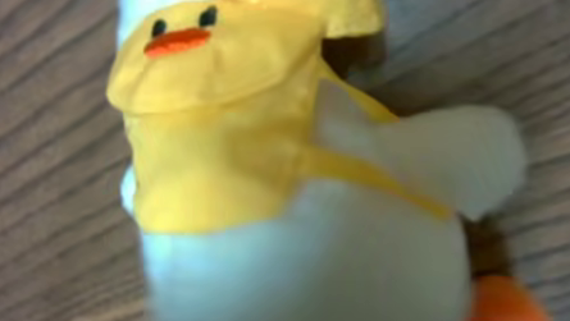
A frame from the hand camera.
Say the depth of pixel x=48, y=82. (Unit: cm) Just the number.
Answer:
13.7
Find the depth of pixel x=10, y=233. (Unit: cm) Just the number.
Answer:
15.3
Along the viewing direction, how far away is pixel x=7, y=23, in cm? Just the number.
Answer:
13.6
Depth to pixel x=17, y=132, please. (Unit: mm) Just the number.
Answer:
144
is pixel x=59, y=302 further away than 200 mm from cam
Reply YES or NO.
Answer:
NO
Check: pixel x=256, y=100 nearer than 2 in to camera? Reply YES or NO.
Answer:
NO
